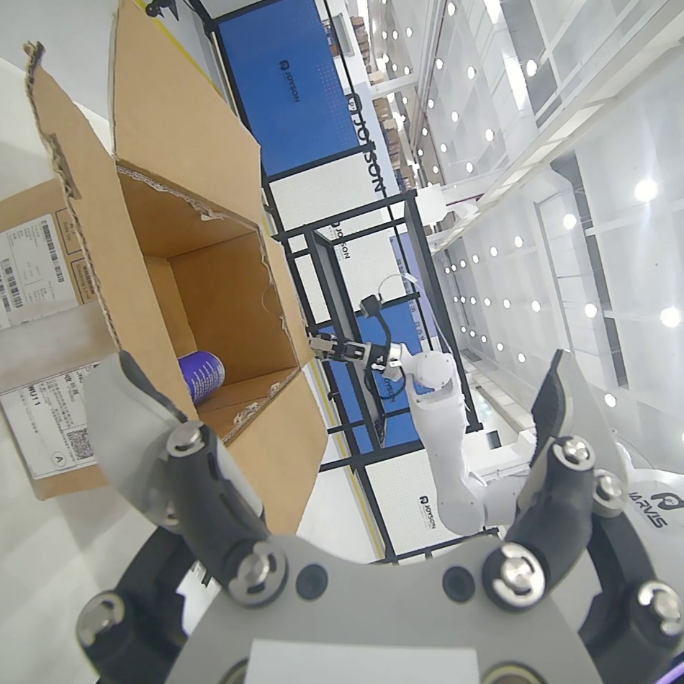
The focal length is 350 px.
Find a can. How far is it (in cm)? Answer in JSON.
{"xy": [200, 374], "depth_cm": 42.8}
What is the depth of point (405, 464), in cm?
356.4
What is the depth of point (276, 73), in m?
3.04
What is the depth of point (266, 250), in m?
0.54
